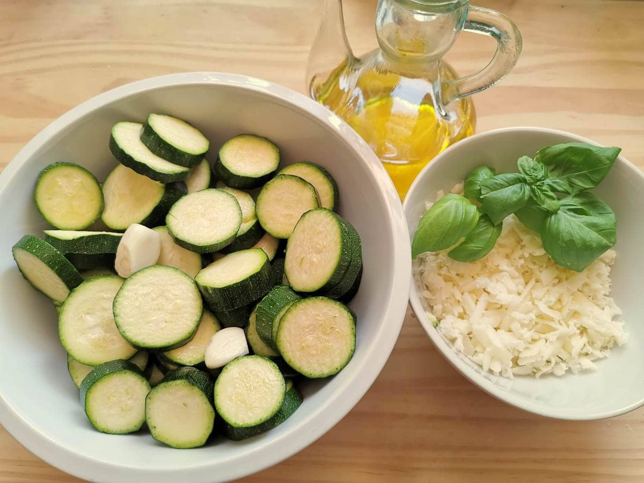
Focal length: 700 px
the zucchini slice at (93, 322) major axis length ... 0.042m
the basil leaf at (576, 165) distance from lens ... 0.357m
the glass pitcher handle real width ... 0.032m
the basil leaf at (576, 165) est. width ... 0.025m
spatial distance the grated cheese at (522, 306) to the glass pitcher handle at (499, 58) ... 0.131m
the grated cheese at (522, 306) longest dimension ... 0.111m
